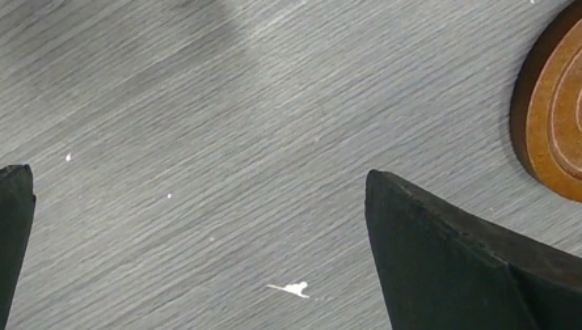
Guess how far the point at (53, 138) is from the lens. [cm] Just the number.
21.2
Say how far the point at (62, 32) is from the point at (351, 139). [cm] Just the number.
13.0
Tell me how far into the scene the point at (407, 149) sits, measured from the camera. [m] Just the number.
0.266
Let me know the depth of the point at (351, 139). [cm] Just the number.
25.5
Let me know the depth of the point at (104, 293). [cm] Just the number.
25.2
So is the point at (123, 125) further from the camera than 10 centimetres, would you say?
Yes
